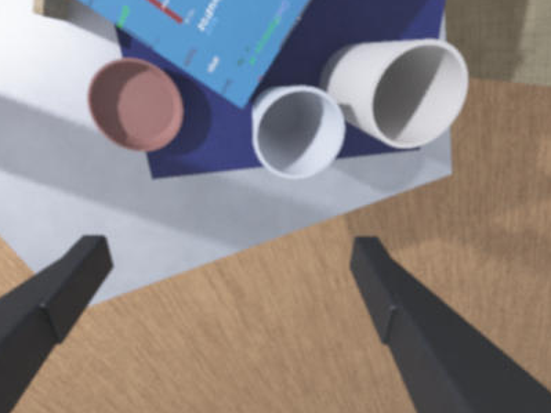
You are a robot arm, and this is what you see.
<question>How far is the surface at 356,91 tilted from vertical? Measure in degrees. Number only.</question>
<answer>0</answer>
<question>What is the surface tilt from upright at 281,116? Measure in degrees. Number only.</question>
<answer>90</answer>
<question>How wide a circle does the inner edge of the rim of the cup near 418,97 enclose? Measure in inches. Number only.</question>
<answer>2.8</answer>
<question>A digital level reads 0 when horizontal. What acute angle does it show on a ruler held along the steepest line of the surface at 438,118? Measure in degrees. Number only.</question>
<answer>90</answer>
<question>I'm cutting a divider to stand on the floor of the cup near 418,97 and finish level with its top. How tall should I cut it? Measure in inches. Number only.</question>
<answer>4.6</answer>
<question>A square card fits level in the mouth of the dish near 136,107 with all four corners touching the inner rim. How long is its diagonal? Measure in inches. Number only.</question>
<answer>3.3</answer>
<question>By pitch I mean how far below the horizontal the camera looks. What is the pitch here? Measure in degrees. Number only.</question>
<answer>60</answer>
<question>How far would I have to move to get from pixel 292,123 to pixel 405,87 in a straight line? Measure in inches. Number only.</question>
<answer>4.7</answer>
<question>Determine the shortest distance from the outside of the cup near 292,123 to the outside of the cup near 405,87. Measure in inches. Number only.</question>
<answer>0.6</answer>
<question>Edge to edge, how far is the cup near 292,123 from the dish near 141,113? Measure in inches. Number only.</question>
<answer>2.8</answer>
